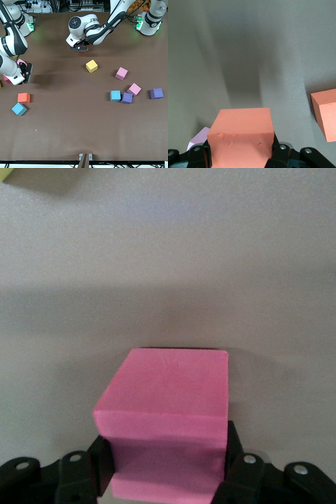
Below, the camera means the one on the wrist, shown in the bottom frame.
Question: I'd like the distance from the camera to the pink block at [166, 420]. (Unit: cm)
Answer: about 11.5cm

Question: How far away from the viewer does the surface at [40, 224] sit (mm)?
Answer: about 154mm

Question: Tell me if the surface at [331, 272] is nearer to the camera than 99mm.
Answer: no

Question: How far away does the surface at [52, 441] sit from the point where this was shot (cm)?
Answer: about 21.5cm

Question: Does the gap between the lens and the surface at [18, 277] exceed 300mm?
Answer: no

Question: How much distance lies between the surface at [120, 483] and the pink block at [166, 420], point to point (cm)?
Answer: about 5.0cm

